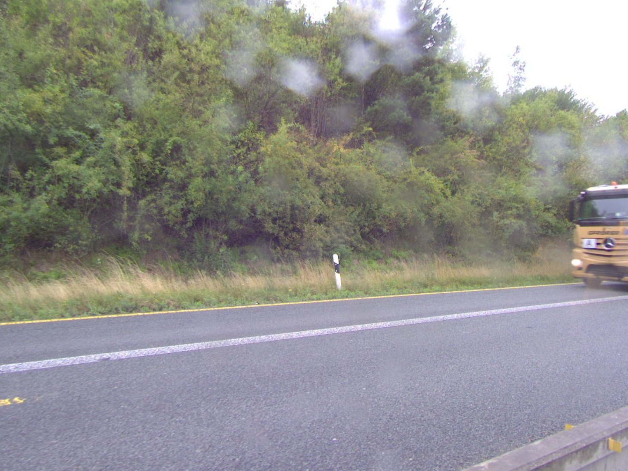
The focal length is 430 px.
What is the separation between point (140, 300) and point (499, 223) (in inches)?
669

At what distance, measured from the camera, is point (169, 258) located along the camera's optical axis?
38.9ft

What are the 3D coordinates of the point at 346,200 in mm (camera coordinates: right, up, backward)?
(1207, 1280, -16095)

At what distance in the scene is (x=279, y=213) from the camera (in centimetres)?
1342

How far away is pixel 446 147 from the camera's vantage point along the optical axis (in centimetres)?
2054

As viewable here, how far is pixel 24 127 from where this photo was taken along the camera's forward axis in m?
10.0

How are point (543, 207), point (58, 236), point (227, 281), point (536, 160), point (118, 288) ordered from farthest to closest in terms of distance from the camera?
point (536, 160), point (543, 207), point (58, 236), point (227, 281), point (118, 288)

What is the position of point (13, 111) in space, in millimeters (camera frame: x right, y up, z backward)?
(-7246, 2869, -9987)

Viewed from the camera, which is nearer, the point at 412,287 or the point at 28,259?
the point at 28,259

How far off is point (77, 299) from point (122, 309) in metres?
0.95

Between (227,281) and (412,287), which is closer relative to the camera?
(227,281)

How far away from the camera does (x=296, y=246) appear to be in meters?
14.4

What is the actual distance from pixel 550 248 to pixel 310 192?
1494 cm

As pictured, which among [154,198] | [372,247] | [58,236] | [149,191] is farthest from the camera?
[372,247]

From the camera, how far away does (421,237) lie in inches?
720

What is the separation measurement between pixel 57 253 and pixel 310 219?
732cm

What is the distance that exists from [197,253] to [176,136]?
3157 millimetres

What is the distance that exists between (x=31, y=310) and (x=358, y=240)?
11.3 metres

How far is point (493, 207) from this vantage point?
21.7 meters

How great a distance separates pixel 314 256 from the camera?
14383 millimetres

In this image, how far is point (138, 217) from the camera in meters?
11.7

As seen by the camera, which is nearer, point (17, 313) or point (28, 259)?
point (17, 313)

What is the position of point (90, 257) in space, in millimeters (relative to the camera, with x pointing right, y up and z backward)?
(-5830, -540, -10886)
